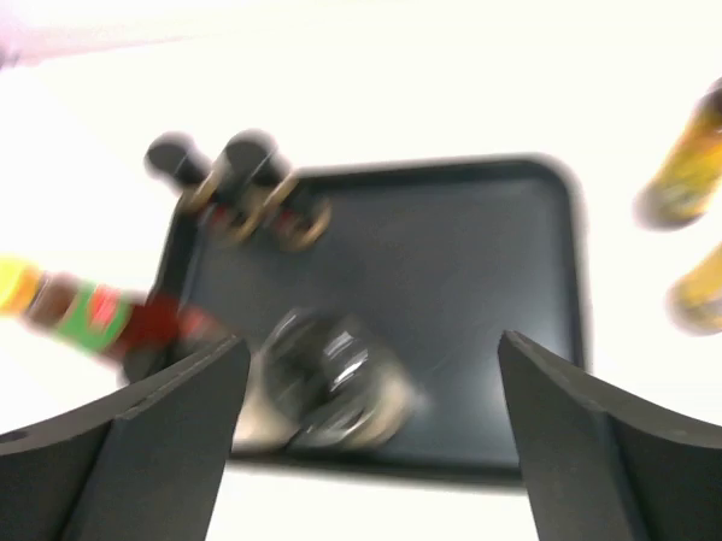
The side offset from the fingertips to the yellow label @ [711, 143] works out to 18.7 centimetres to the right.
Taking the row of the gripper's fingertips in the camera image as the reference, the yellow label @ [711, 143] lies above it.
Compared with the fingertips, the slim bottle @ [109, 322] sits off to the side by 14.5 centimetres to the left.
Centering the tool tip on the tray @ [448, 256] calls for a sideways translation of 5.4 centimetres to the right.
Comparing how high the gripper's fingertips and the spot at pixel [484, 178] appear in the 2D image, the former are lower.
